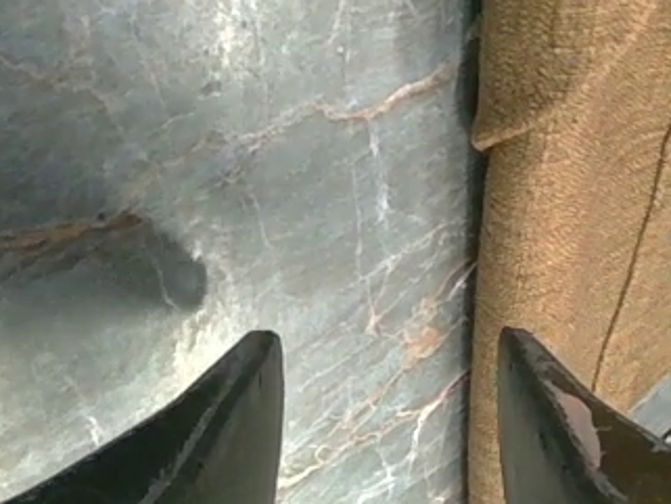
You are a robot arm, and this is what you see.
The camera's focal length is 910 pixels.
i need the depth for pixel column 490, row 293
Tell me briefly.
Relative to the camera, pixel column 490, row 293 sits at a depth of 0.198 m.

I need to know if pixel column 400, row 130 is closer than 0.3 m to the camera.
Yes

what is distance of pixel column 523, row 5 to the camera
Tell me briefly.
Relative to the camera, pixel column 523, row 5 sits at a depth of 0.138 m.

